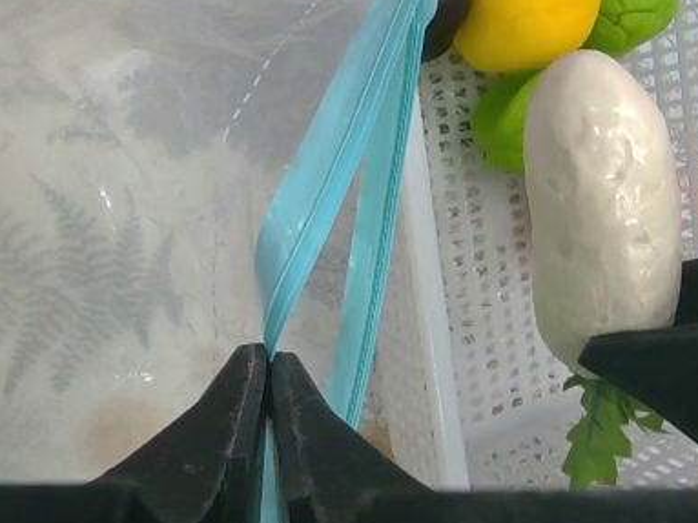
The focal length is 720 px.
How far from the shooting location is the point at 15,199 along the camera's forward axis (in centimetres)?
30.0

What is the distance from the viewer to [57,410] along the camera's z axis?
12.29 inches

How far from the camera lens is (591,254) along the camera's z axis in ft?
0.87

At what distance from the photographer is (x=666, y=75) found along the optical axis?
45.2 cm

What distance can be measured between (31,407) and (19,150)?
0.12 m

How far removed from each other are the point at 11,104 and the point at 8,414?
13.6 centimetres

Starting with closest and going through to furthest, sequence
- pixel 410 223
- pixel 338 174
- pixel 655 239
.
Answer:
pixel 338 174, pixel 655 239, pixel 410 223

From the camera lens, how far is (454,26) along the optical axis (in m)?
0.35

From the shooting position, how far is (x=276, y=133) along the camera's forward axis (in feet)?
1.19

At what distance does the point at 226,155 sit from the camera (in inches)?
13.83

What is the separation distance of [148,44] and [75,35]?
33 millimetres

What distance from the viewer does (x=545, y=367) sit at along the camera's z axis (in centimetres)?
46.6

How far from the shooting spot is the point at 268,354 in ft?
0.45

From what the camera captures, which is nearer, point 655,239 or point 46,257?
point 655,239

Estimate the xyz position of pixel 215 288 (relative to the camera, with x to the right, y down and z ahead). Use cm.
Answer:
(-6.6, 1.4, 35.1)

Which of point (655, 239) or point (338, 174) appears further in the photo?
point (655, 239)

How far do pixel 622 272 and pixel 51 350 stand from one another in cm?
23.8

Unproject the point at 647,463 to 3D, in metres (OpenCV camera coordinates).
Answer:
(0.169, 0.115, 0.421)

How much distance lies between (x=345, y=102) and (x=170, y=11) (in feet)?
0.68

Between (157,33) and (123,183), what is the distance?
7.3cm

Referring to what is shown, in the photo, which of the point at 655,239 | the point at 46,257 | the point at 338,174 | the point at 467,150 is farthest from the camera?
the point at 467,150

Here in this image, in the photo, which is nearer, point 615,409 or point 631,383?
point 631,383

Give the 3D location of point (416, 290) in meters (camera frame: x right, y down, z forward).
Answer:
(0.026, 0.012, 0.289)
